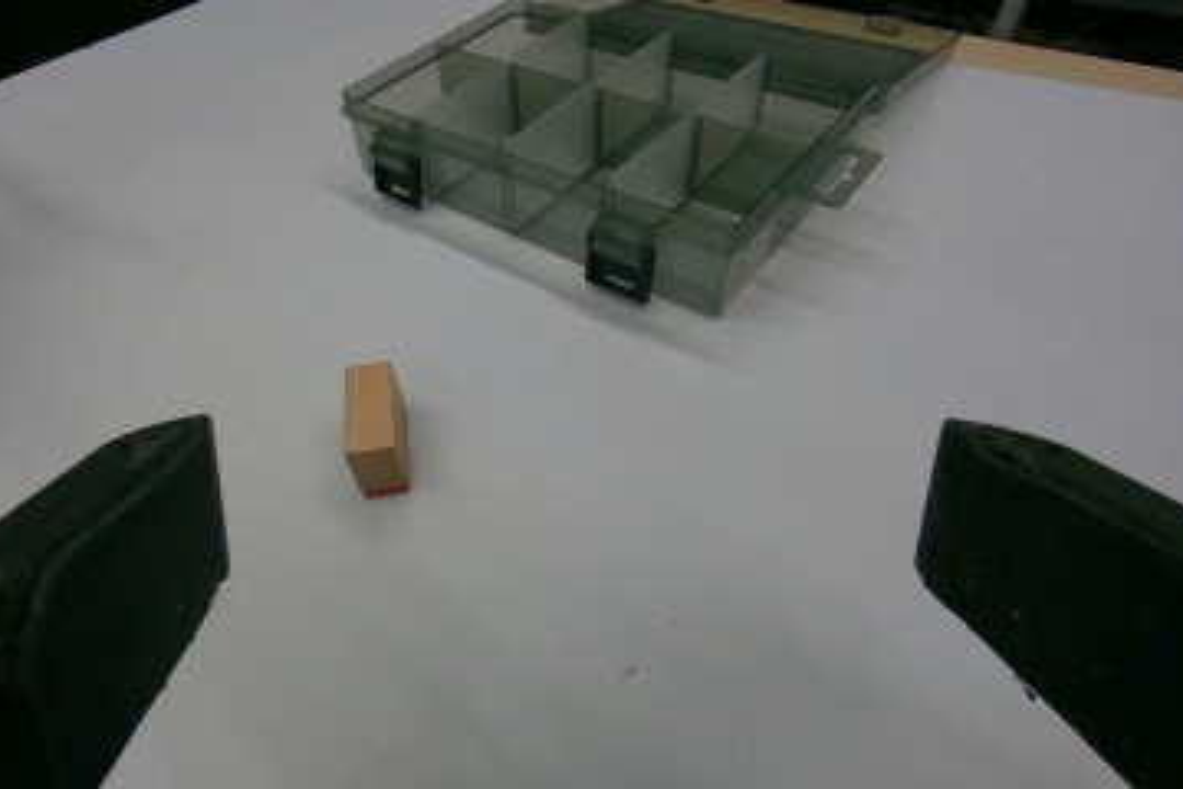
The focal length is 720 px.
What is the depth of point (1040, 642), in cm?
7.1
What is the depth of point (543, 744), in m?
0.173
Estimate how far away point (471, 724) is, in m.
0.177
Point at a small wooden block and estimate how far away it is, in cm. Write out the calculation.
Position in the image: (376, 435)
Opposite edges: (371, 363), (380, 494)
Size in pixels = √((380 − 371)² + (494 − 363)²) = 131 px
Physical size ≈ 4.1 cm
Depth = focal length × physical size ÷ size in pixels = 720 × 4.1 ÷ 131 = 22.5 cm
